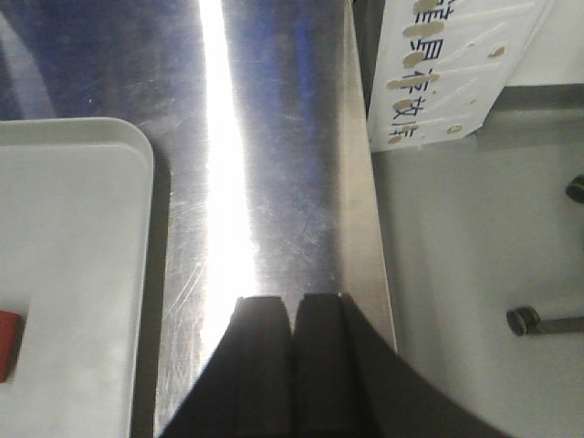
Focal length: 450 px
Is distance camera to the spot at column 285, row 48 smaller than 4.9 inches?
No.

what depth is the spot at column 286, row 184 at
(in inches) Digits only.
10.7

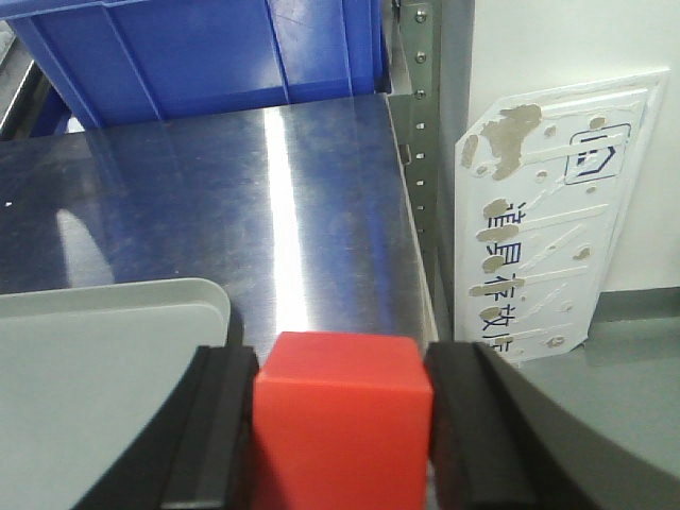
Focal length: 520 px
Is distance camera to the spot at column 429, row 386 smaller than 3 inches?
No.

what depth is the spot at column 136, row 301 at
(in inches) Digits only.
14.4

